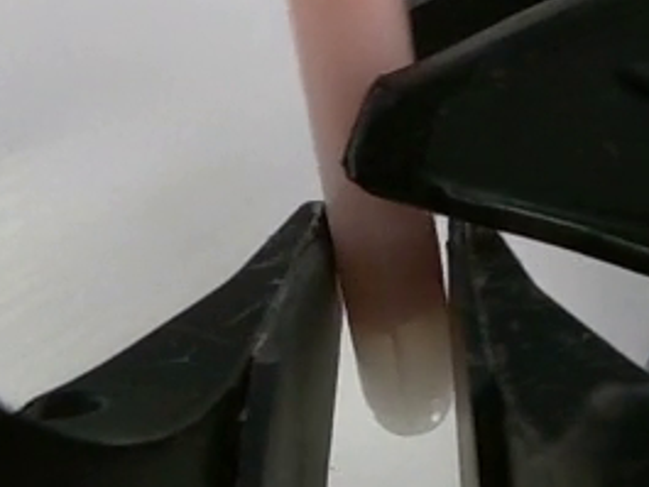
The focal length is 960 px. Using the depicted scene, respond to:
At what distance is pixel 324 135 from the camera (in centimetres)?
12.5

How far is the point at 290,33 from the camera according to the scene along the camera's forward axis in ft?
1.078

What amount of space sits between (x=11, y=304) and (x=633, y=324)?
1.040 feet

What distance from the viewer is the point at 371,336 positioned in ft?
0.458

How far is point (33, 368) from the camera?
24.4 centimetres

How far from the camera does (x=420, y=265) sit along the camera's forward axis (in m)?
0.134

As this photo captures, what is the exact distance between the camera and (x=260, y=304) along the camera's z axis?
10.5 centimetres

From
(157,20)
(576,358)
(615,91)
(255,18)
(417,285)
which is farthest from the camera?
(255,18)

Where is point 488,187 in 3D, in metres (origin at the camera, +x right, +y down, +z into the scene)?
(0.020, -0.007, 0.118)

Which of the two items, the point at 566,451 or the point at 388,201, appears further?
the point at 388,201

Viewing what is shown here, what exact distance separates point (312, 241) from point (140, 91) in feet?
0.543

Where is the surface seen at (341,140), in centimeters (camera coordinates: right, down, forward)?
(0.2, -1.3, 12.4)

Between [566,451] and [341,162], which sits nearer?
[566,451]

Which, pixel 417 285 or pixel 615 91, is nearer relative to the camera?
pixel 615 91

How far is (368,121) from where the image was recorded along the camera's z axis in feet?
0.384

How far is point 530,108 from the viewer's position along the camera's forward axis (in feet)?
0.372

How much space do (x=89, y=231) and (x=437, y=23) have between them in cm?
15.1

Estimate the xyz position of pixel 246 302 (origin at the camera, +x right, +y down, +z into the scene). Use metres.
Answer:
(-0.008, 0.006, 0.106)

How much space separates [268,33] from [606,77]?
0.223 metres

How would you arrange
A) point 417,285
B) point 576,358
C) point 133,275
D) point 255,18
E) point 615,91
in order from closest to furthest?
point 576,358
point 615,91
point 417,285
point 133,275
point 255,18

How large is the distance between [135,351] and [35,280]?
0.162 metres

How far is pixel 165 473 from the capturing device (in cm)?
6.5

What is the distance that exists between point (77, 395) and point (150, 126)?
0.678ft
